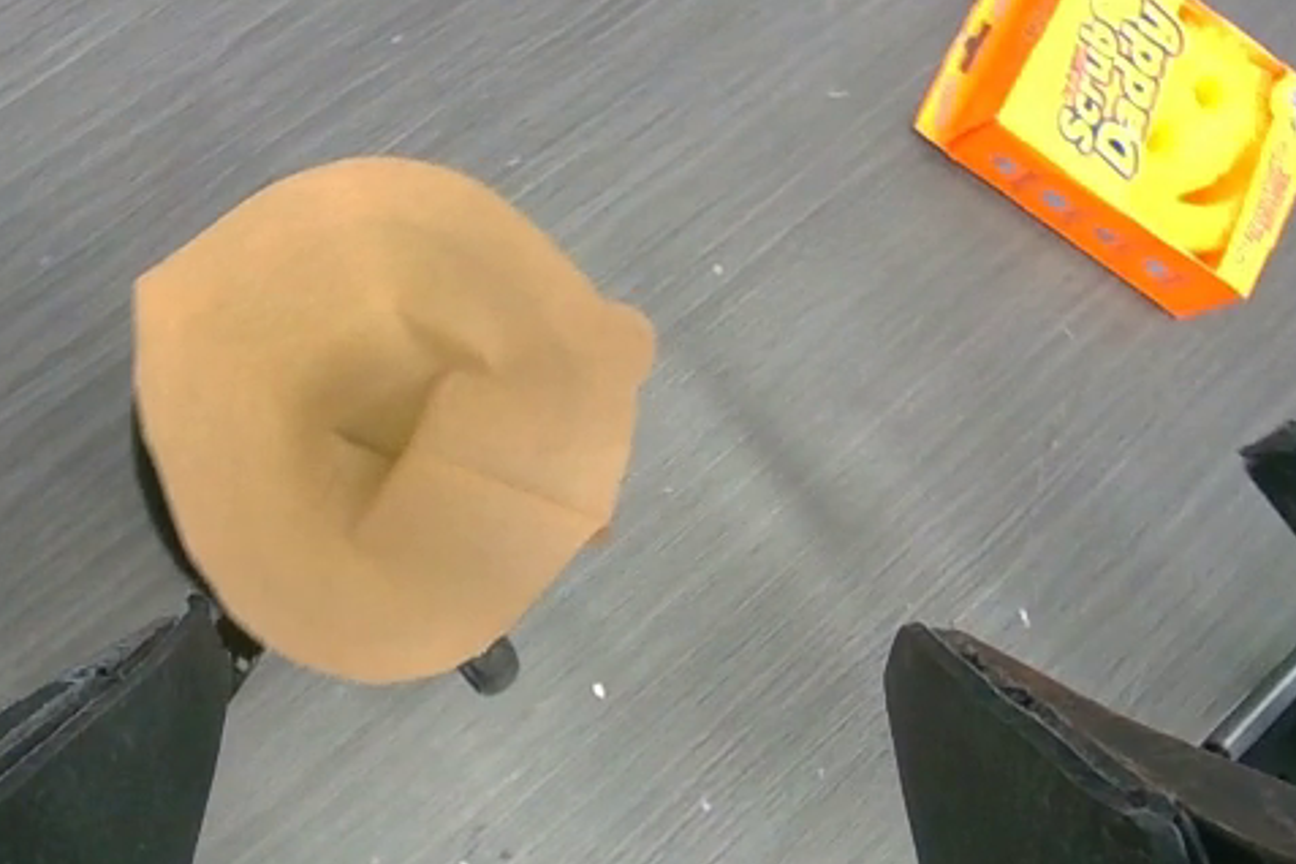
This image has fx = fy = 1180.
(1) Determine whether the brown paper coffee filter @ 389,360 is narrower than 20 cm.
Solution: yes
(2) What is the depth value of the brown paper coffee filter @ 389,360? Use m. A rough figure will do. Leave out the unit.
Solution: 0.27
